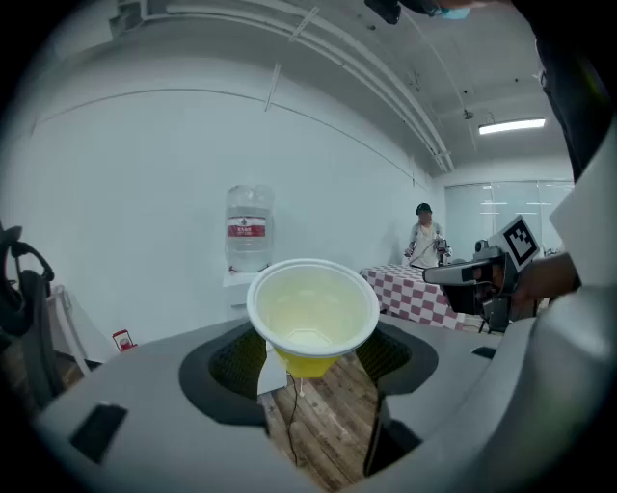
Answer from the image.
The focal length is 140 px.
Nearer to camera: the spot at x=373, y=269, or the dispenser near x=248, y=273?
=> the dispenser near x=248, y=273
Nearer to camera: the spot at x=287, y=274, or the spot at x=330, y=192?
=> the spot at x=287, y=274
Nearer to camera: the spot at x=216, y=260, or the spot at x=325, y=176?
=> the spot at x=216, y=260
